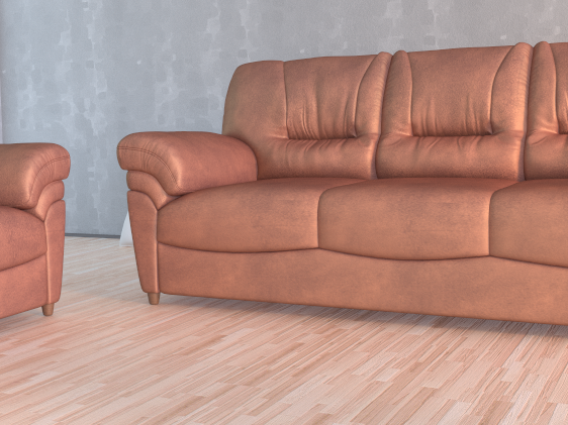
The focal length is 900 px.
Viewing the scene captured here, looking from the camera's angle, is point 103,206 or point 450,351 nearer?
point 450,351

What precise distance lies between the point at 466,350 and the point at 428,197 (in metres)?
0.51

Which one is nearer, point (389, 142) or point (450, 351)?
point (450, 351)

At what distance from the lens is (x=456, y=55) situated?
11.9 feet

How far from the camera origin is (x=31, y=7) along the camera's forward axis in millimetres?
5572

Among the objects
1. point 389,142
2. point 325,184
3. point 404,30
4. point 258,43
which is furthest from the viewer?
point 258,43

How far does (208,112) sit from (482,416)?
3.34m

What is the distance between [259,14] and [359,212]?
230 cm

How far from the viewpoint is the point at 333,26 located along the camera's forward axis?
479 centimetres

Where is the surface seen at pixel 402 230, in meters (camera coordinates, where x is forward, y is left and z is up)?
(2.91, -0.38, -0.06)

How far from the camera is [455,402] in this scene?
2.18 meters

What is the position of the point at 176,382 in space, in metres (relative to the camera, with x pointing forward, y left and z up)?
(2.35, 0.28, -0.44)

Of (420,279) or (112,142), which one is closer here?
(420,279)

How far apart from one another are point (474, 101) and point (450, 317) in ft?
2.89

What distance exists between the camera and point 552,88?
3.40m

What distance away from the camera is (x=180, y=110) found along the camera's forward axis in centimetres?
521

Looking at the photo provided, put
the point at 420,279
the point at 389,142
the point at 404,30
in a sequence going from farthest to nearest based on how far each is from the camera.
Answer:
the point at 404,30 > the point at 389,142 > the point at 420,279

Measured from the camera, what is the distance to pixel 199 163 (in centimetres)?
338

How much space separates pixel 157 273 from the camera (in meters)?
3.33

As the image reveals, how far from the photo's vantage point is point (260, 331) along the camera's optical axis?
292cm

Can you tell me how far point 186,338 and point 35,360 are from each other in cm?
49

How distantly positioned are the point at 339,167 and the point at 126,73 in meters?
2.18

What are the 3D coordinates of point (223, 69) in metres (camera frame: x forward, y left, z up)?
(5.07, 0.34, 0.82)
